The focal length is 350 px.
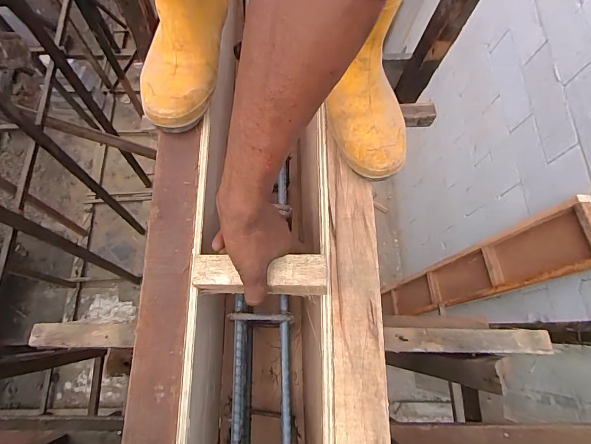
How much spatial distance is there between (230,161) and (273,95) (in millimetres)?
77

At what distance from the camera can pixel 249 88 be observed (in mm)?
245

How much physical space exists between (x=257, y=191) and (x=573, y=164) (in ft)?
6.117

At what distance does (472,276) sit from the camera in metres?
2.104

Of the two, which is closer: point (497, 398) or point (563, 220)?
point (497, 398)

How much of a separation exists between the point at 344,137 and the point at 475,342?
0.518 meters

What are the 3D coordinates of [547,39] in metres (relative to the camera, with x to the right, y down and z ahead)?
(1.221, -0.890, 1.777)

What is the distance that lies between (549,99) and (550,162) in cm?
31.1

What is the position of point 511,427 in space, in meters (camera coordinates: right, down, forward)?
(0.422, 0.403, 0.714)

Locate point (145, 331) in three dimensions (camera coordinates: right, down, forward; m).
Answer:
(-0.169, 0.122, 0.382)

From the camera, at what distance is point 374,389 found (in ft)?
1.276

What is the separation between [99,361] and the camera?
1675 millimetres

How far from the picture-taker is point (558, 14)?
67.59 inches

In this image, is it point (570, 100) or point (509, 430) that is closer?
point (509, 430)

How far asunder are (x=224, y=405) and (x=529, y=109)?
82.45 inches

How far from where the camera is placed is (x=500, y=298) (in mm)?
1974

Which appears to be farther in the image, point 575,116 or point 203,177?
point 575,116

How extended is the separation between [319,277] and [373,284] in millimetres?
93

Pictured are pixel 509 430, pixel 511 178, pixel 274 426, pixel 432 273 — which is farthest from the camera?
pixel 432 273

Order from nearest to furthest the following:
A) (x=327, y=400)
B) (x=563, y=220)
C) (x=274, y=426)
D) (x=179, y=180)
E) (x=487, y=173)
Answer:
(x=327, y=400) < (x=179, y=180) < (x=274, y=426) < (x=563, y=220) < (x=487, y=173)

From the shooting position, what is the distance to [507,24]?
201.6cm

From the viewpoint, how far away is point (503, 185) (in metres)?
2.118

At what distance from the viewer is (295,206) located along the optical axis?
1.599 ft
